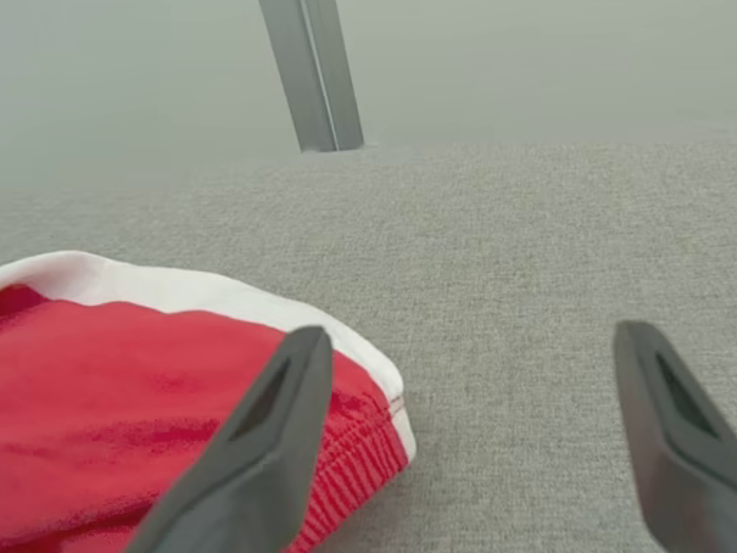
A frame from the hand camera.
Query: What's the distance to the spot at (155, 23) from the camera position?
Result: 0.750 m
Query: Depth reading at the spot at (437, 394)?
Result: 0.240 m
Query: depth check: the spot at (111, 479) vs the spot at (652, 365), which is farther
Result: The spot at (111, 479)
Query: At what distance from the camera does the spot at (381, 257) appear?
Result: 0.316 m
